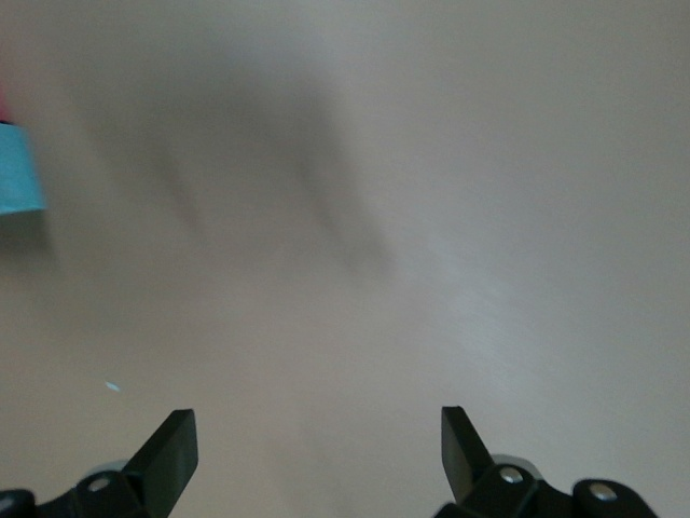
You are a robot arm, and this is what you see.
Lining my fingers up with the light blue block takes a sideways move of 21.8 centimetres left.
In the pointing direction, the distance still to close between the jaws and the light blue block is 14.0 centimetres.
In the wrist camera image, the vertical offset of the light blue block from the gripper's pointing line is 9.4 centimetres up.
